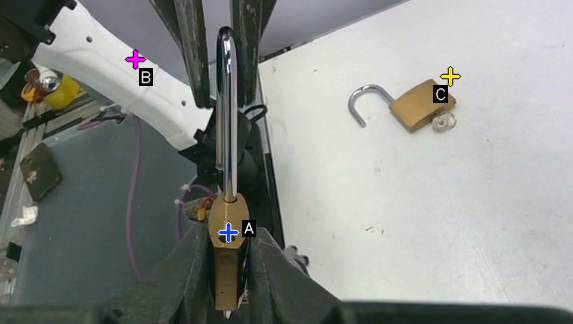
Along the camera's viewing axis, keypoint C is 609 mm out.
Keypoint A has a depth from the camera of 124 mm.
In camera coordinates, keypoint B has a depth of 451 mm.
